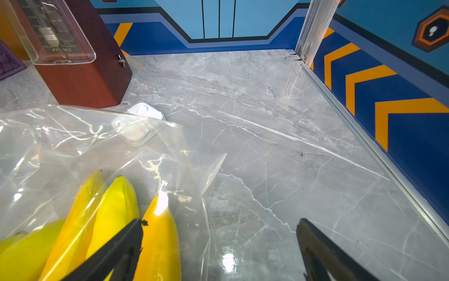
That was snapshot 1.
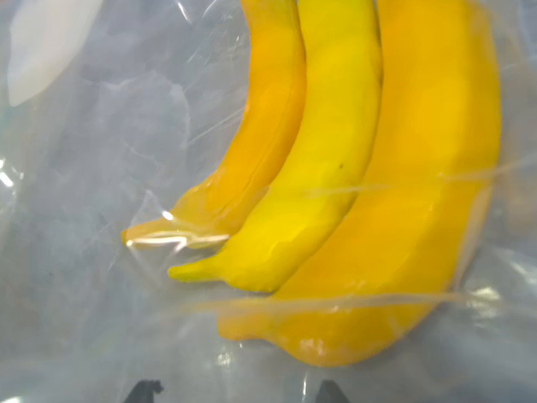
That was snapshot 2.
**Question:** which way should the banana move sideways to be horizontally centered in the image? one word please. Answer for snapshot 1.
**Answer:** right

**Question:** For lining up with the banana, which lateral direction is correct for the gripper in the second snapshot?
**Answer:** right

